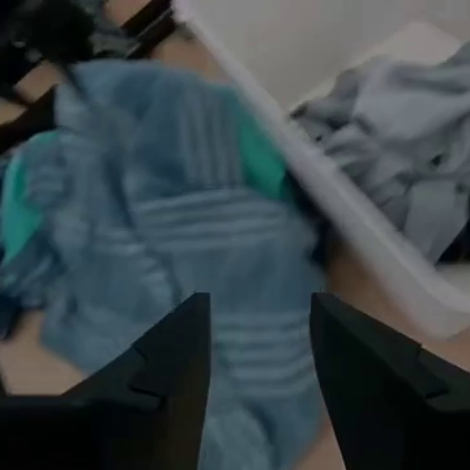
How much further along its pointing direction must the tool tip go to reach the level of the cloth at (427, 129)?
About 0.299m
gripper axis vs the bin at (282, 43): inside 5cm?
No
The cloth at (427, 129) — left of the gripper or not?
No
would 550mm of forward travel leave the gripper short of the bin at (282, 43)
No
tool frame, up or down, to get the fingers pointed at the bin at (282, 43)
Up
